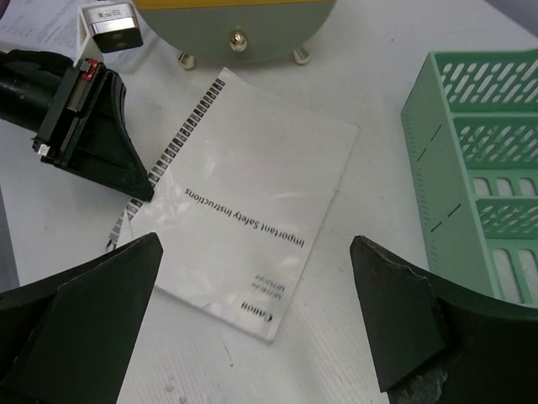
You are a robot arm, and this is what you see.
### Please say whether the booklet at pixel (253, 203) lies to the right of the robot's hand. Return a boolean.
False

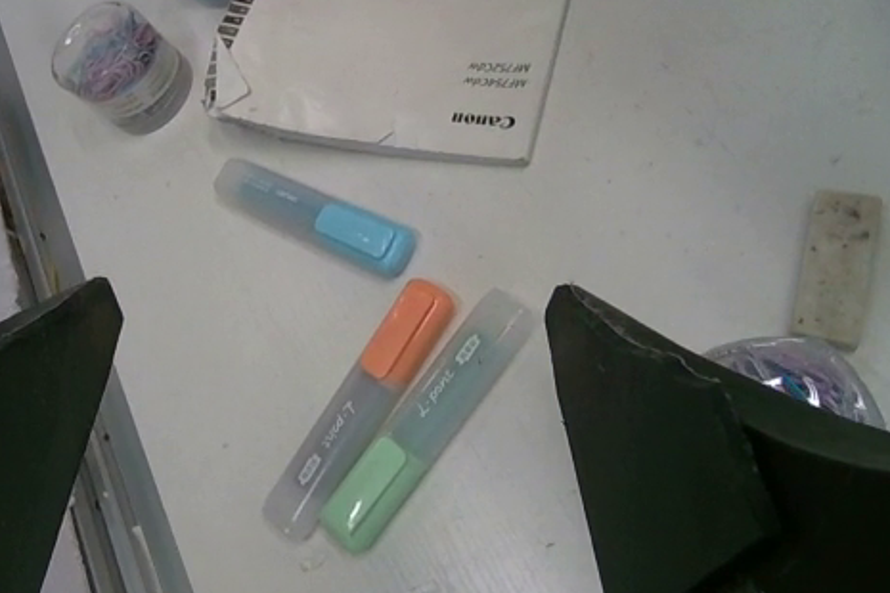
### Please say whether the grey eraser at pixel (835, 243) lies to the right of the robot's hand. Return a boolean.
True

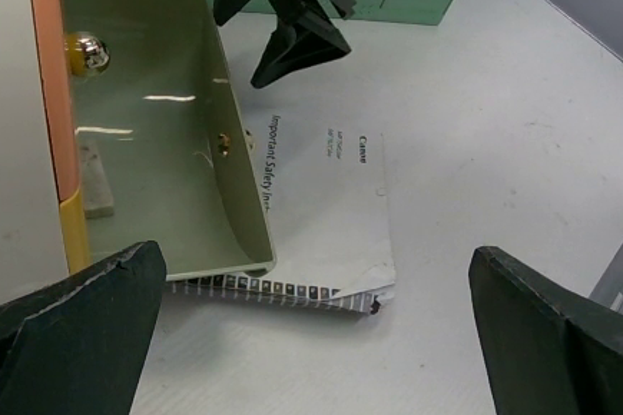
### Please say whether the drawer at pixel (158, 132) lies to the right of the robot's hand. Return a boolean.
False

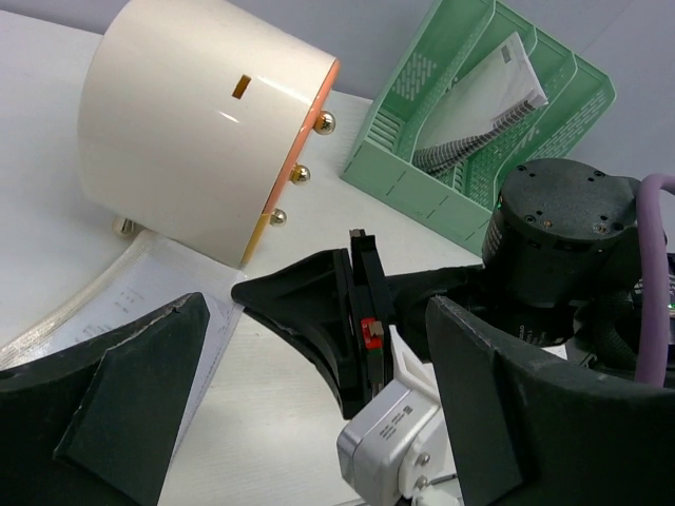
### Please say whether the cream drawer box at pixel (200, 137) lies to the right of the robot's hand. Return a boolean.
False

